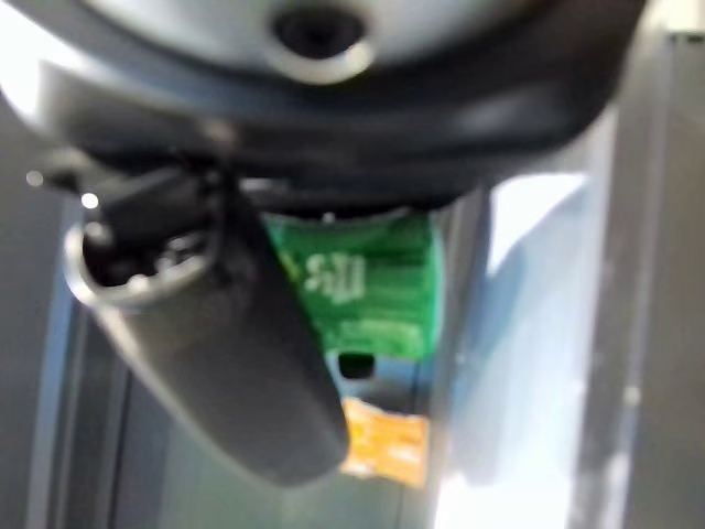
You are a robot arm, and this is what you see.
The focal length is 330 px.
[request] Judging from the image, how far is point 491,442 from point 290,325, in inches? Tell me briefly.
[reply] Going straight from point 491,442 to point 290,325 covers 3.5 inches.
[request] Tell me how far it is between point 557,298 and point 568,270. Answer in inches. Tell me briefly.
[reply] The Euclidean distance from point 557,298 to point 568,270 measures 0.3 inches.
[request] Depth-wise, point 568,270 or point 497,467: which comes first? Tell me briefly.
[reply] Comparing point 568,270 and point 497,467, the smaller distance from the camera belongs to point 568,270.
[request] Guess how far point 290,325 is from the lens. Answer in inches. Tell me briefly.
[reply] Relative to the camera, point 290,325 sits at a depth of 2.4 inches.
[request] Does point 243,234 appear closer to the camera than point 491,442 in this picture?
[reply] yes
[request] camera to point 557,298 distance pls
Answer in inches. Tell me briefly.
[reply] From where the picture was taken, point 557,298 is about 3.3 inches away.
